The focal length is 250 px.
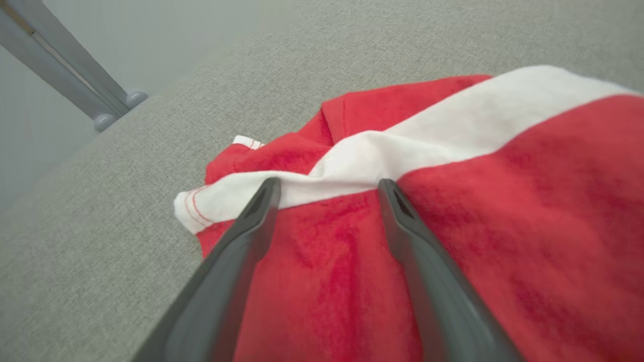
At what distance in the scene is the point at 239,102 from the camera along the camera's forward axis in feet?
0.65

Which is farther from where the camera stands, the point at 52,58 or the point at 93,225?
the point at 52,58

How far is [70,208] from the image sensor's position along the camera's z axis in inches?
6.32

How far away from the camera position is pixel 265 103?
191 mm

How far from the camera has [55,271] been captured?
0.14 m

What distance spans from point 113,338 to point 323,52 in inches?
9.57

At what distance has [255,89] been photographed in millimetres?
205

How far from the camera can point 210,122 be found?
18.8cm

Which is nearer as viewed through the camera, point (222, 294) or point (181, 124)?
point (222, 294)

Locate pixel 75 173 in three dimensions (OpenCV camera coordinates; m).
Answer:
(-0.190, 0.000, 0.181)

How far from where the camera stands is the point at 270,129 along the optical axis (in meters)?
0.17

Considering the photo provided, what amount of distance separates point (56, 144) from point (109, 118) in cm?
9.3

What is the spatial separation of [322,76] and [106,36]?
42.7 cm

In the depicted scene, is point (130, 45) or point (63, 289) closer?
point (63, 289)

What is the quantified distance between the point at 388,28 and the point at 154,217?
0.25 meters

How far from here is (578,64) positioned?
7.47 inches

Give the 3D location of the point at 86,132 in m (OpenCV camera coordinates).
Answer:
(-0.433, -0.074, 0.433)

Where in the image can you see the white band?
[452, 135]
